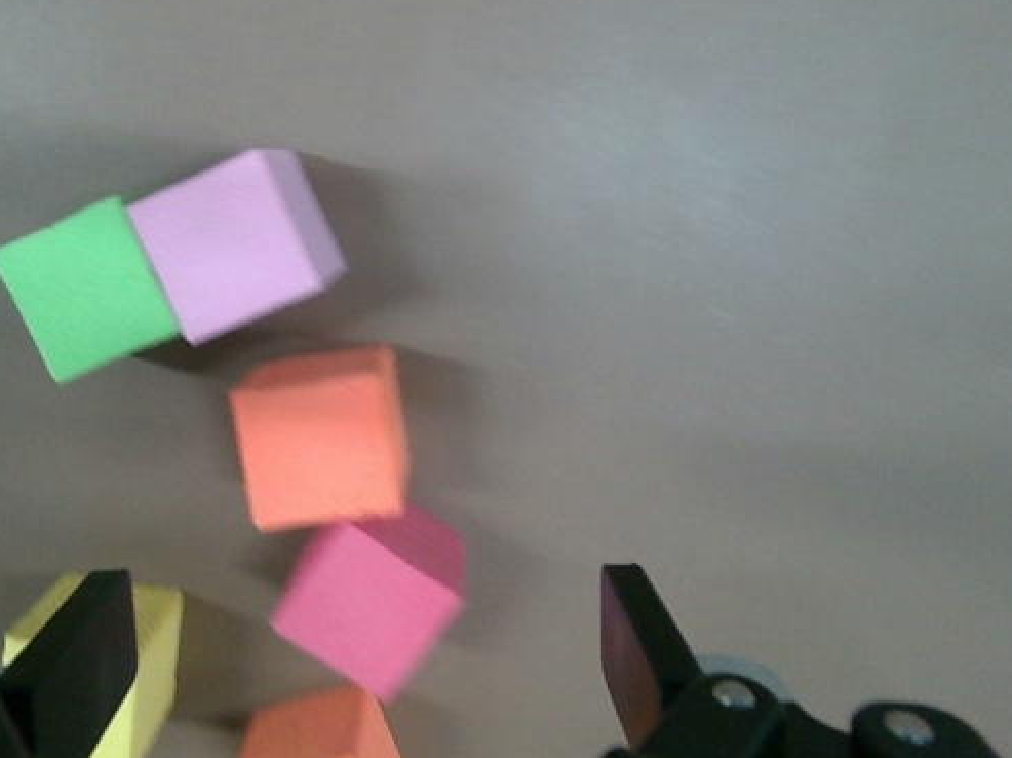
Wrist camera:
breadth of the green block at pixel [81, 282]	6 centimeters
